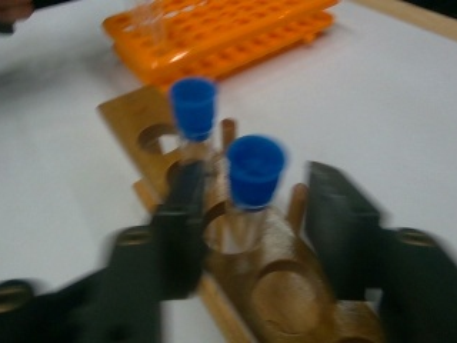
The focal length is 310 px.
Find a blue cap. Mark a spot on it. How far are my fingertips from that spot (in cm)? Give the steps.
Where the fingertips would meet: pixel (249, 189), depth ≈ 11.2 cm
Blue cap: pixel (193, 90), depth ≈ 10.5 cm
Ahead = object depth − fingertip depth = 10.5 − 11.2 = -0.7 cm
Right of the fingertips ≈ -1.9 cm
Down from the fingertips ≈ -3.4 cm
Straight-line distance = √(ahead² + right² + down²) = √((-0.7)² + (-1.9)² + (-3.4)²) = 4.0 cm
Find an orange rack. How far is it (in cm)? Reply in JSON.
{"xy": [222, 33], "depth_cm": 29.1}
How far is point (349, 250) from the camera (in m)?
0.072
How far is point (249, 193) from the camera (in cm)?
8.3
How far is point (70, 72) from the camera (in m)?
0.356
